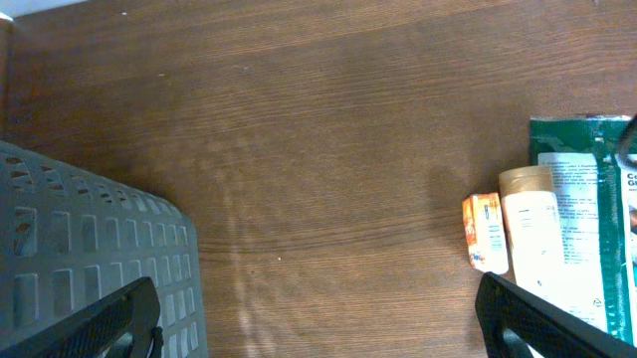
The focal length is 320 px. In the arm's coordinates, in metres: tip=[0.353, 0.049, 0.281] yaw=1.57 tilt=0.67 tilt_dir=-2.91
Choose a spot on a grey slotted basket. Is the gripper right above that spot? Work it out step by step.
Grey slotted basket: at (94, 234)
Going straight down, the gripper lands at: (361, 256)
Error right in the picture ≈ -0.178 m
Error up in the picture ≈ 0.019 m
Picture right, in the arm's axes = (cos(yaw), sin(yaw)) = (cos(1.57), sin(1.57)) = (0.001, 1.000)
Picture up, in the arm's axes = (-sin(yaw), cos(yaw)) = (-1.000, 0.001)
Move = error right × picture right + error up × picture up = -0.178 × (0.001, 1.000) + 0.019 × (-1.000, 0.001) = (-0.019, -0.178) m
New position = tip + move = (0.353, 0.049) + (-0.019, -0.178) = (0.334, -0.129) m
Length of the move = √((-0.019)² + (-0.178)²) = 0.179 m
Lined up (within 0.02 m)? 0.179 ≥ 0.02, so no
